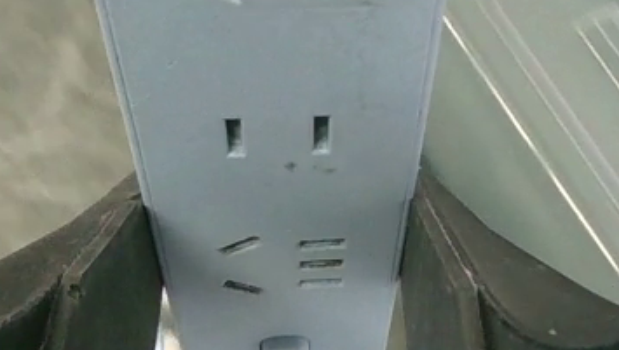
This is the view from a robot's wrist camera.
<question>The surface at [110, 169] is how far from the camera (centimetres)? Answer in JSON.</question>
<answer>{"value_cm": 52.4}</answer>
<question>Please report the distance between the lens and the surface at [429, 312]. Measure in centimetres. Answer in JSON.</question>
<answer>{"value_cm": 10.8}</answer>
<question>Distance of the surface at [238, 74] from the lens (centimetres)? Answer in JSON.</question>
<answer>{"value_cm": 10.7}</answer>
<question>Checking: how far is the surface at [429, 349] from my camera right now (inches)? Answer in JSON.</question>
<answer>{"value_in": 4.3}</answer>
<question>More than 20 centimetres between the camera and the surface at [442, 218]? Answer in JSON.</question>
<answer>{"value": false}</answer>
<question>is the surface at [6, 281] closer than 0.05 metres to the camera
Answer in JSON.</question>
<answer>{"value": false}</answer>
